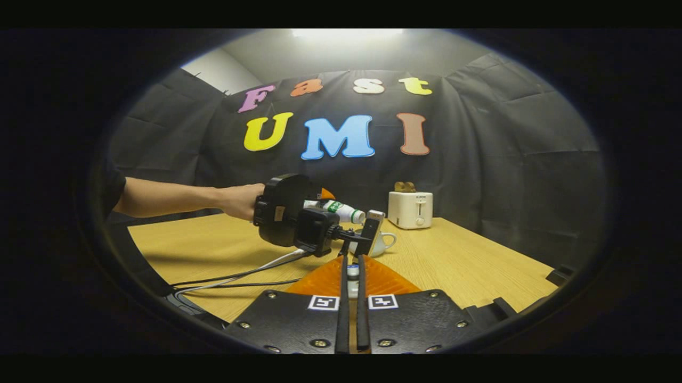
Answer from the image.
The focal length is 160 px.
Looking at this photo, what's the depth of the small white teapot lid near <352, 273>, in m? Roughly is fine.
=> Roughly 0.11m.
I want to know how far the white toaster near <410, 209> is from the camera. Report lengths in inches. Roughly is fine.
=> About 22in from the camera.
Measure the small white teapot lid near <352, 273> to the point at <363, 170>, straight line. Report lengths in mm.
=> About 701mm apart.
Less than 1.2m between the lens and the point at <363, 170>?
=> Yes
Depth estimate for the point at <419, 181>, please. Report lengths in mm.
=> Close to 746mm.
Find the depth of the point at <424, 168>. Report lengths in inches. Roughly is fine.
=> It's roughly 29in from the lens.
